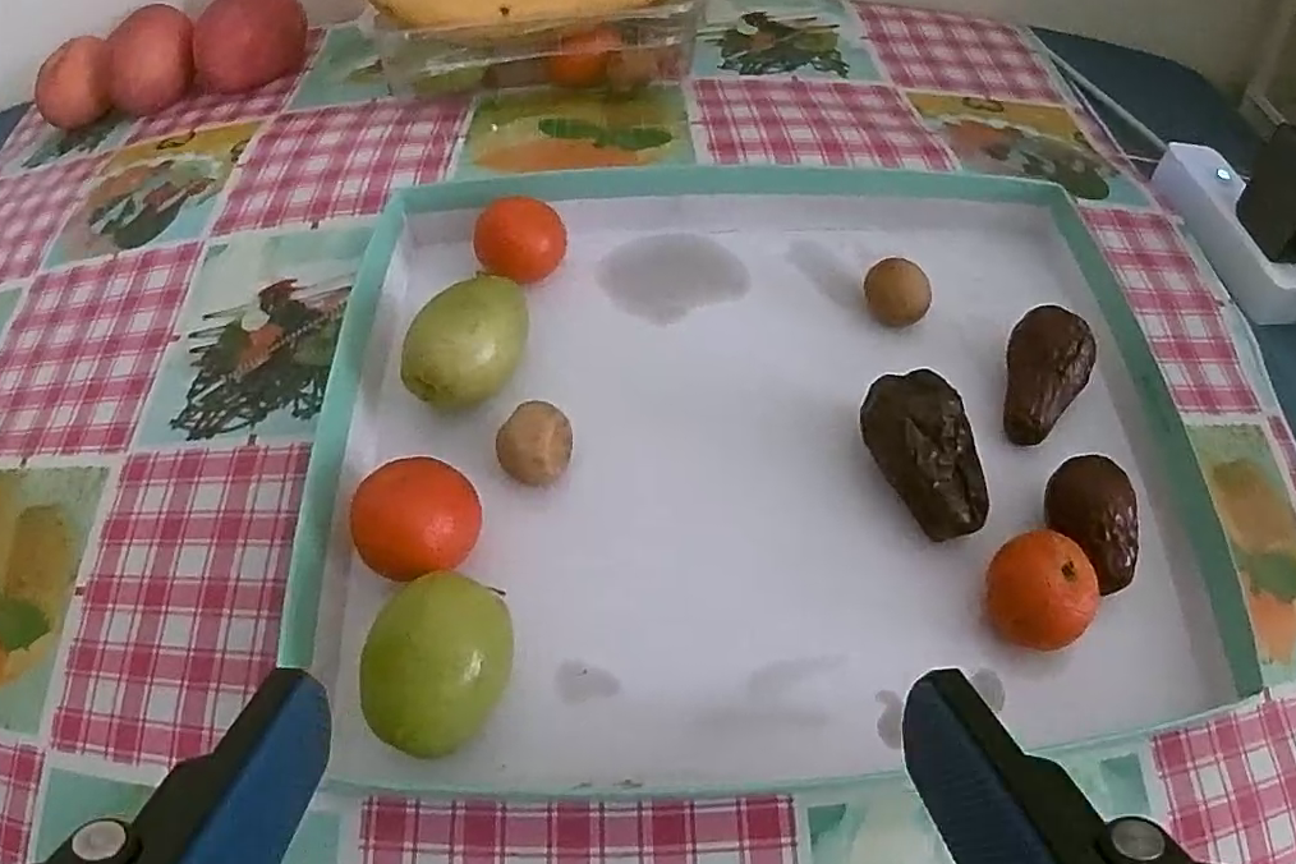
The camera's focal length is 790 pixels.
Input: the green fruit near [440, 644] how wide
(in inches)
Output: Close to 1.5 inches.
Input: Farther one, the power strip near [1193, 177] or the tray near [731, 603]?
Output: the power strip
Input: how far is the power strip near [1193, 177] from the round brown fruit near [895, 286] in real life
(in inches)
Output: They're about 9.3 inches apart.
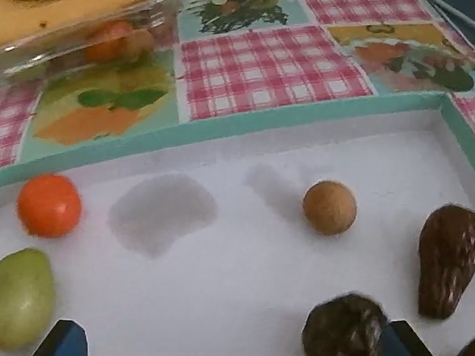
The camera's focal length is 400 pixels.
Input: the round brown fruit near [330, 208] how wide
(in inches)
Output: Close to 1.0 inches.
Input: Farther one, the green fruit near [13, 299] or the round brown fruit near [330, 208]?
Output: the round brown fruit
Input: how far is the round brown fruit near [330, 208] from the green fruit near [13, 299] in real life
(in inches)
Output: They're about 6.0 inches apart.
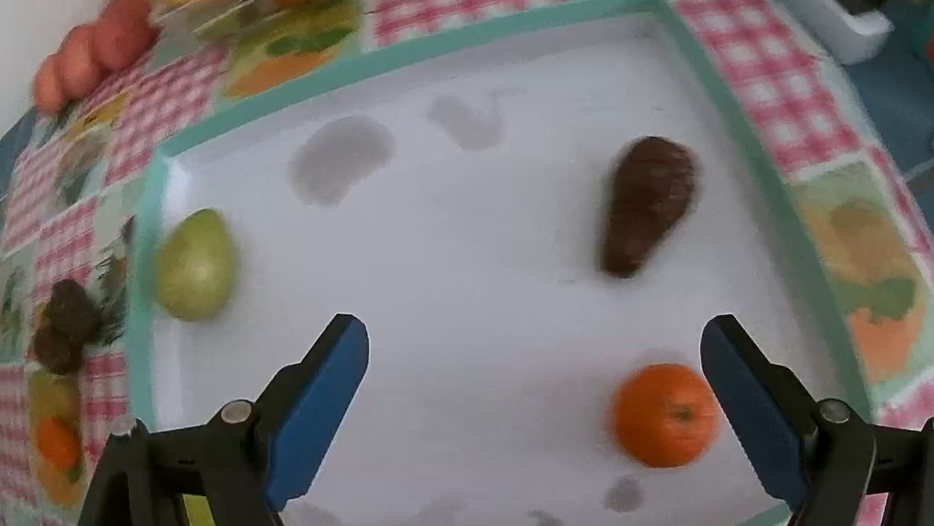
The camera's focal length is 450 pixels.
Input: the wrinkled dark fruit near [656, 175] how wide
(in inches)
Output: Close to 1.1 inches.
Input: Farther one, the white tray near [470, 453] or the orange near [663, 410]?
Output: the white tray
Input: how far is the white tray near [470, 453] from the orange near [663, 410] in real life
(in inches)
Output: They're about 2.8 inches apart.
